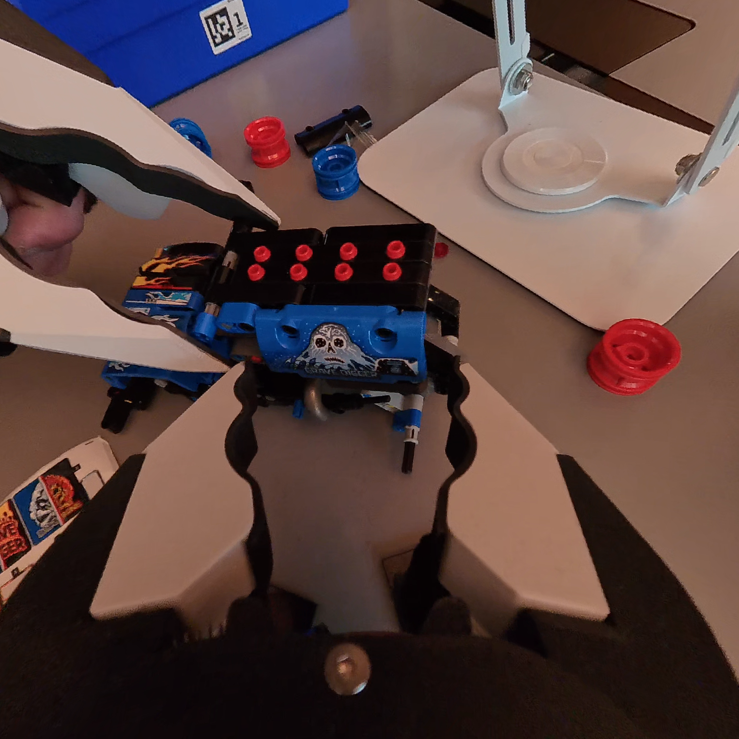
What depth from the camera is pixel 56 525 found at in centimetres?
18.3

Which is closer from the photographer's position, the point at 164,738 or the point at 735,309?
the point at 164,738

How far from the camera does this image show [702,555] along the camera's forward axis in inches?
6.13

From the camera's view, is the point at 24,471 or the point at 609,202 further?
the point at 609,202

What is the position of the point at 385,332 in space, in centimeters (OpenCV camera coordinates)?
(0.4, -1.1, 12.4)

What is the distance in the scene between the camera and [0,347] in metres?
0.120

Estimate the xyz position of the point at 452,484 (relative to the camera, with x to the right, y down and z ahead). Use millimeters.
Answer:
(17, 25, 81)

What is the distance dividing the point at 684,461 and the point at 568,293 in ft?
0.323

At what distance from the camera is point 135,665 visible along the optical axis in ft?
0.158

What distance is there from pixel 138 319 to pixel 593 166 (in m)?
0.270

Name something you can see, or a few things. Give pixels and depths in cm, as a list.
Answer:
- blue bin (169, 9): 33.2 cm
- sticker sheet (3, 553): 17.9 cm
- table (641, 513): 16.6 cm

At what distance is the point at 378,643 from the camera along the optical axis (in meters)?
0.049

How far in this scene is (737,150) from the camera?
261mm

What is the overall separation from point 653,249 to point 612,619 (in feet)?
0.769

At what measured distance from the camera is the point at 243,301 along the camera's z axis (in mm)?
133

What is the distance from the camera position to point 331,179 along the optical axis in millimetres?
270

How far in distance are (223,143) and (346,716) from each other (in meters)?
0.387

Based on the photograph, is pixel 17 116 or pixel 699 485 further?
pixel 699 485
